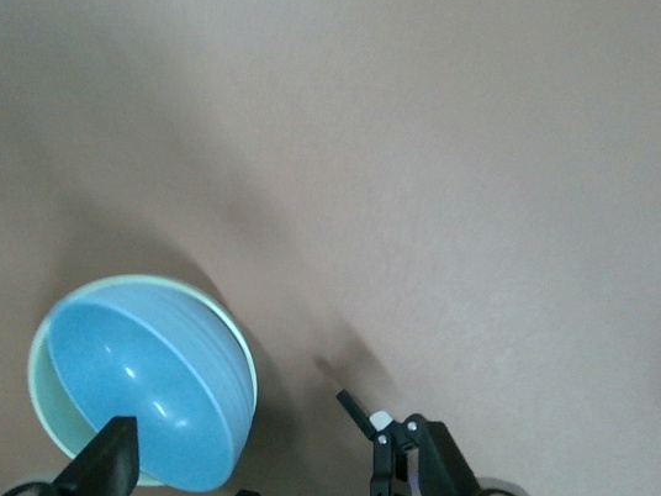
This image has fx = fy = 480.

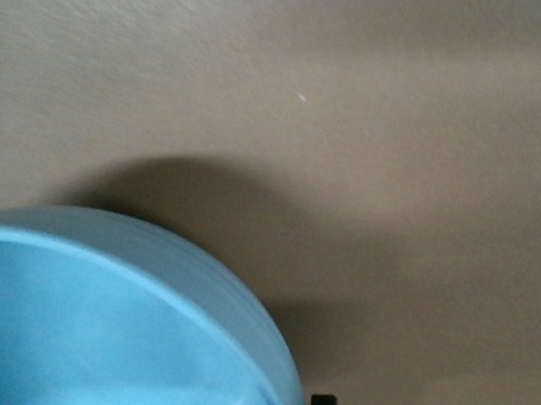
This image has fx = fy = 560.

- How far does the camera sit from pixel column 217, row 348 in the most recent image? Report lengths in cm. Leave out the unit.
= 18.0
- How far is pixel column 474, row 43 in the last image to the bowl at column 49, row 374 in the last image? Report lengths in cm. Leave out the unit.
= 16.5
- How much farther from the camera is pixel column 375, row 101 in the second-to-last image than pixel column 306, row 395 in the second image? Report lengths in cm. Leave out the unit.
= 11.4
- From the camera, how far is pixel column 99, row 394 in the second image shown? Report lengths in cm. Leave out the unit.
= 19.0
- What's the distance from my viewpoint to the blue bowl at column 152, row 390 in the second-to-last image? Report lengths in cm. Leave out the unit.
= 28.8
